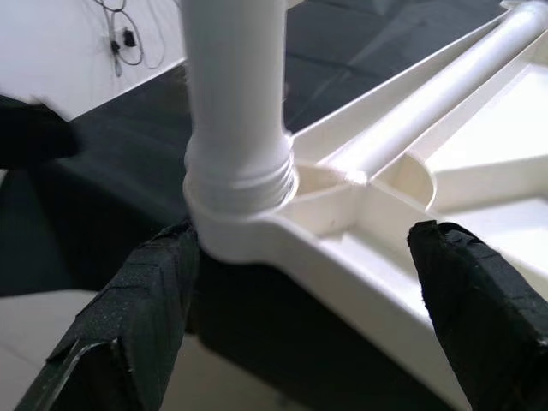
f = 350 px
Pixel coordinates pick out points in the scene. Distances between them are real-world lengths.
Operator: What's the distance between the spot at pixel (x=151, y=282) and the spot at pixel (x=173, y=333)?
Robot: 1.6 cm
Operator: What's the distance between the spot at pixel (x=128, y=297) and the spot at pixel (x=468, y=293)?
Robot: 7.0 cm
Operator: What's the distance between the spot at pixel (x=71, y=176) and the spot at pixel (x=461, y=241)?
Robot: 24.5 cm
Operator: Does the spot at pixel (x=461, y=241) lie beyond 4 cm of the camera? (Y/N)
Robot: Y
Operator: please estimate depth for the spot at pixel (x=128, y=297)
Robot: 6.7 cm
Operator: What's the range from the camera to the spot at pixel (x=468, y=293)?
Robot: 7.4 cm
